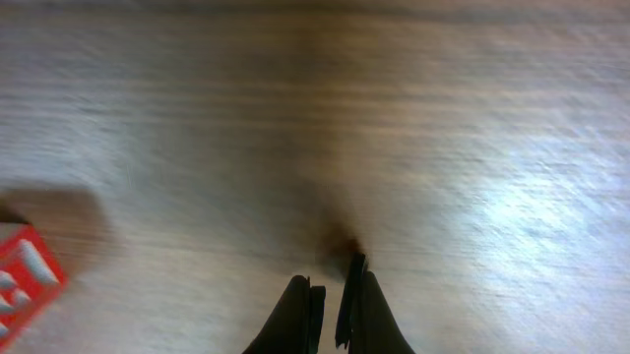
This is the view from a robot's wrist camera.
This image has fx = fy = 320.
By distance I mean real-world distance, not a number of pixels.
The estimated distance from the point at <306, 69> to the point at <526, 144> is 5 centimeters.
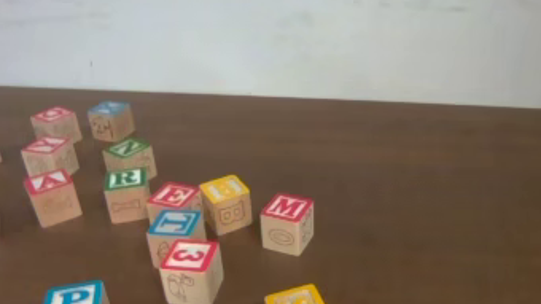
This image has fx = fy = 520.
The estimated distance from the point at <400, 53> to the point at <225, 18> is 21 centimeters.
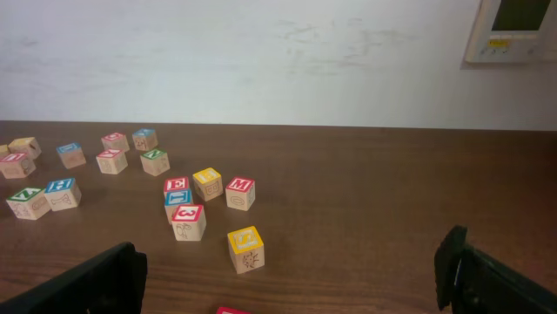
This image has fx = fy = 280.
The estimated distance from the point at <227, 17> to the point at <70, 38> is 32 centimeters.
